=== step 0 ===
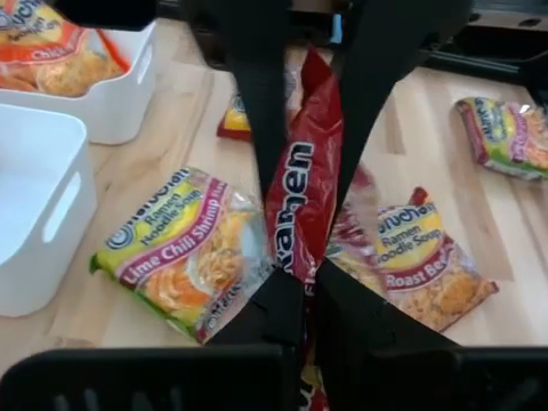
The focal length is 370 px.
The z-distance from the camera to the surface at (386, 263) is 30 centimetres.
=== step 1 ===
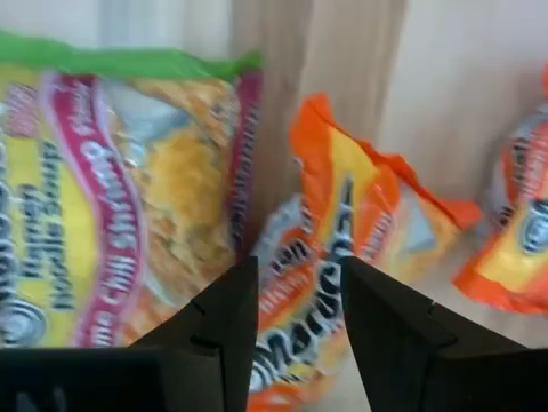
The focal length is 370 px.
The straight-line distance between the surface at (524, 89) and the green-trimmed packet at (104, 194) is 20 centimetres.
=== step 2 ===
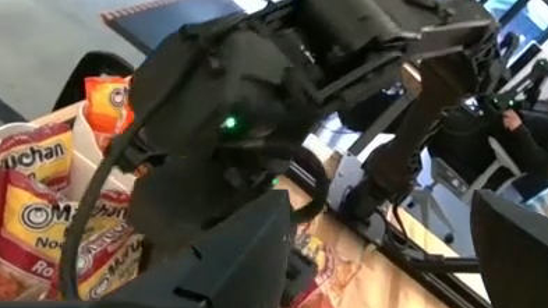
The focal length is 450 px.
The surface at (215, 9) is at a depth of 326 centimetres.
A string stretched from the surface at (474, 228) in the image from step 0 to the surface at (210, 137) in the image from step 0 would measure 30 centimetres.
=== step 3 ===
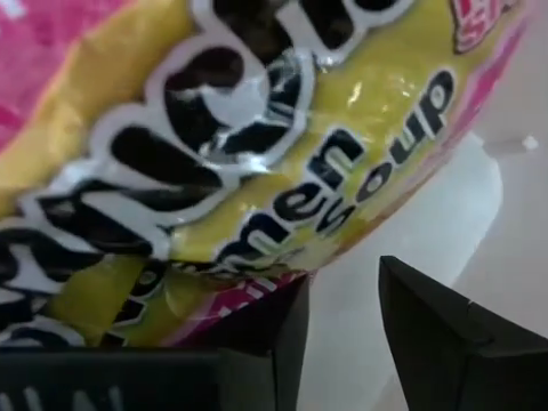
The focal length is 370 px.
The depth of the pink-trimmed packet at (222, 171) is 5 centimetres.
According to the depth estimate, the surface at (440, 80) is 6 centimetres from the camera.
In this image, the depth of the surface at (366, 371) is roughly 13 centimetres.
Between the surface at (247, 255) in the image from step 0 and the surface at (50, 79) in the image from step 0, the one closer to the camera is the surface at (247, 255) in the image from step 0.
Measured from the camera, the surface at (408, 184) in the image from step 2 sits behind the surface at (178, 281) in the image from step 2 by 64 centimetres.
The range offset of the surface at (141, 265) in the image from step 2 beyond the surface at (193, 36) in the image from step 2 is 18 centimetres.
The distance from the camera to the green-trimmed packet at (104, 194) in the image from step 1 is 13 centimetres.
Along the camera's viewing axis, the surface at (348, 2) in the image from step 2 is 28 centimetres out.
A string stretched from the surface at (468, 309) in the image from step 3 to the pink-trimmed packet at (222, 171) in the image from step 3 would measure 5 centimetres.
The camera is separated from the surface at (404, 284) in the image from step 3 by 8 centimetres.
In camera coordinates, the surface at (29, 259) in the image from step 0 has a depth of 23 centimetres.
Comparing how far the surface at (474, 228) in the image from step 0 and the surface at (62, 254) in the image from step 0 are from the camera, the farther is the surface at (474, 228) in the image from step 0.
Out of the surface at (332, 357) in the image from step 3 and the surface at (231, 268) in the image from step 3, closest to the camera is the surface at (231, 268) in the image from step 3.
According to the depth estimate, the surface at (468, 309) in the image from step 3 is 7 centimetres from the camera.
